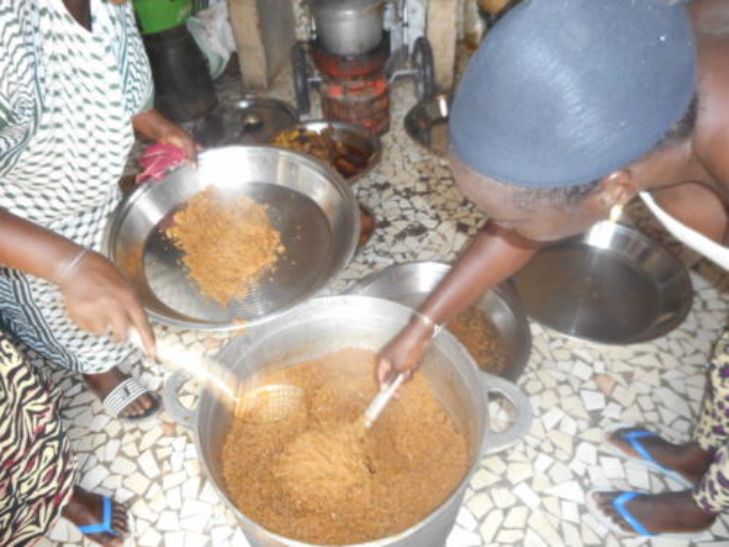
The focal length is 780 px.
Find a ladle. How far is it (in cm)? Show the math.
Location: (229, 384)
Opposite edges: (129, 337), (298, 410)
Size in pixels = sqrt((298 - 129)^2 + (410 - 337)^2) = 184 px
True size ≈ 31.5 cm
Distance from the camera = focal length * true size / size in pixels = 780 * 31.5 / 184 = 133.5 cm
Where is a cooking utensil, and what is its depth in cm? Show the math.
Location: (287, 207)
Opposite edges: (115, 263), (355, 207)
Size in pixels = sqrt((355 - 115)^2 + (263 - 207)^2) = 246 px
True size ≈ 47.9 cm
Distance from the camera = focal length * true size / size in pixels = 780 * 47.9 / 246 = 151.9 cm
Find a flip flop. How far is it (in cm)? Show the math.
Location: (630, 517)
Opposite edges: (588, 501), (704, 537)
Size in pixels = sqrt((704 - 588)^2 + (537 - 501)^2) = 121 px
True size ≈ 22.8 cm
Distance from the camera = focal length * true size / size in pixels = 780 * 22.8 / 121 = 147.0 cm
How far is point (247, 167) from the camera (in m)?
1.64
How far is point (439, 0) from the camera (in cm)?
236.6
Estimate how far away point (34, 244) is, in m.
1.14
